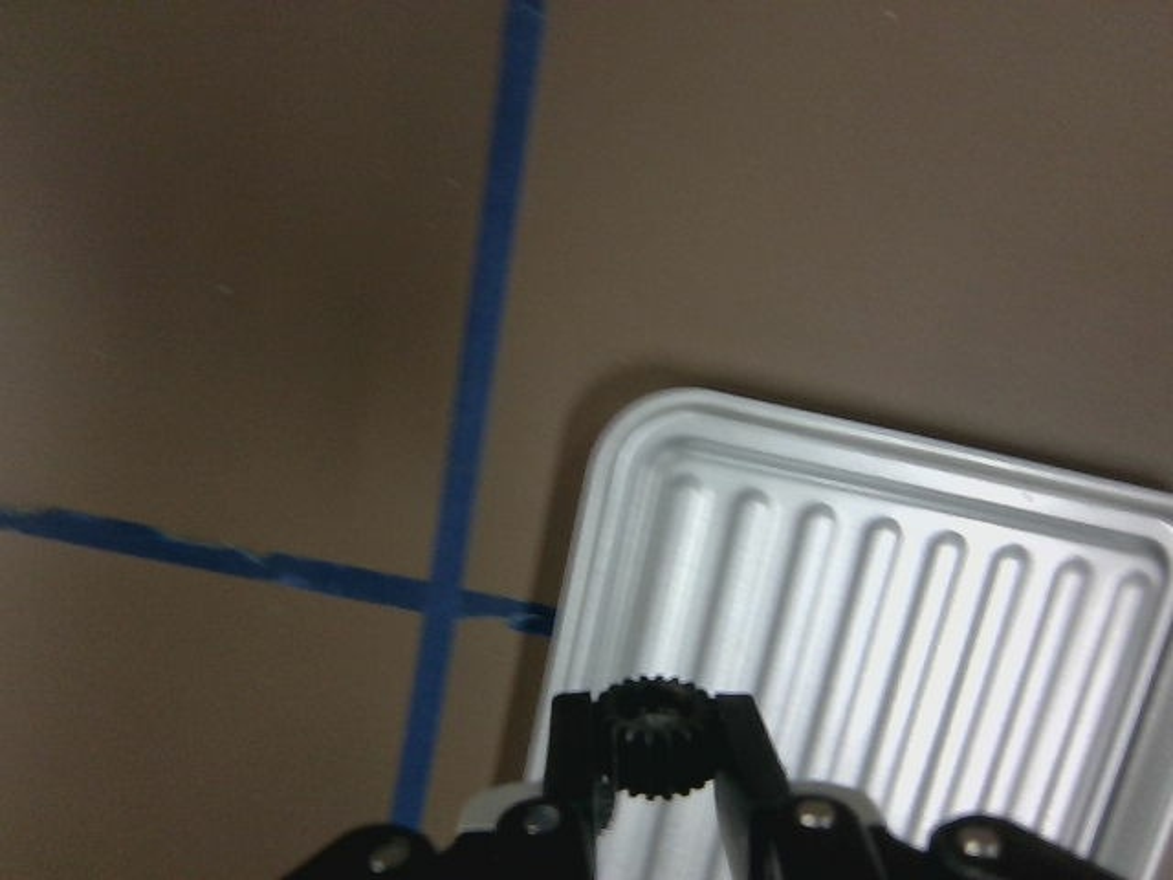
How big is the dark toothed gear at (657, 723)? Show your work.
True size ~ 2.0 cm
Endpoints: (651, 678), (668, 796)
Size in the image = sqrt((668 - 651)**2 + (796 - 678)**2) = 119 px
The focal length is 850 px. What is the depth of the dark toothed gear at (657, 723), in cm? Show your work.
Depth = focal length * true size / size in the image = 850 * 2.0 / 119 = 14.3 cm
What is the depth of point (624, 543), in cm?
25.0
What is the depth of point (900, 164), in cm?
23.3
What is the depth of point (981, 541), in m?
0.254
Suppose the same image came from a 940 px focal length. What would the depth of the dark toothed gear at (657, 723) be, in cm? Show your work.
Depth = focal length * true size / size in the image = 940 * 2.0 / 119 = 15.8 cm
